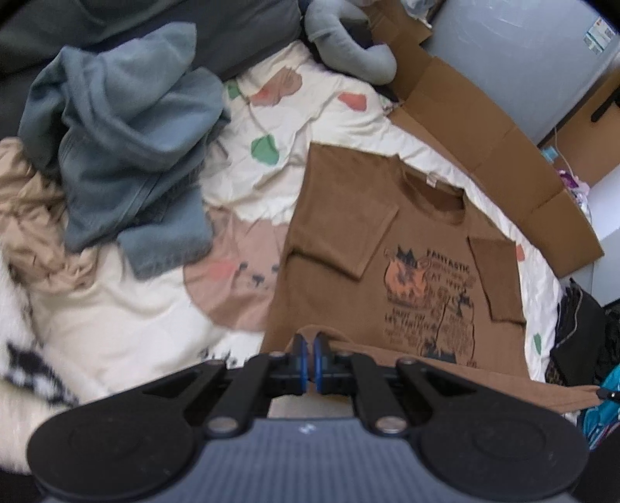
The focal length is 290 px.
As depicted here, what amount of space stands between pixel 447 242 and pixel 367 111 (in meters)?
0.336

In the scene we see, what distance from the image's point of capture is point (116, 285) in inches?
11.68

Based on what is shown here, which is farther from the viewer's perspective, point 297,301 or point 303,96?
point 303,96

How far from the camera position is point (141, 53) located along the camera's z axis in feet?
0.768

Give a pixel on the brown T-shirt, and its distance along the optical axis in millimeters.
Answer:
[349,248], 422 millimeters

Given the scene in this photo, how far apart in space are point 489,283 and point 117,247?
2.126ft

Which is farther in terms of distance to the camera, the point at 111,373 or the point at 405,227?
the point at 405,227

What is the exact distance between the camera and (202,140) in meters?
0.357

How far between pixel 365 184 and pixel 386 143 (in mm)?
172

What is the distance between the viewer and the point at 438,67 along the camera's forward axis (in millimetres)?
571

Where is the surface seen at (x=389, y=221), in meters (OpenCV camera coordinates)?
(0.142, -0.084, 0.469)

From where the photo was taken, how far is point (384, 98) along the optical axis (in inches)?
24.28

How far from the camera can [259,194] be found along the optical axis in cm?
40.5

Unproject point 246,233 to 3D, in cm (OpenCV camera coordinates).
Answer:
(-8.2, -5.1, 39.0)

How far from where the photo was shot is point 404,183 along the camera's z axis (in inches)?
20.21

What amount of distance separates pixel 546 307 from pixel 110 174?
0.943 meters

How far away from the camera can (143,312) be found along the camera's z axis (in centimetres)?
30.3

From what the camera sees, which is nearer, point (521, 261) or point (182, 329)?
point (182, 329)
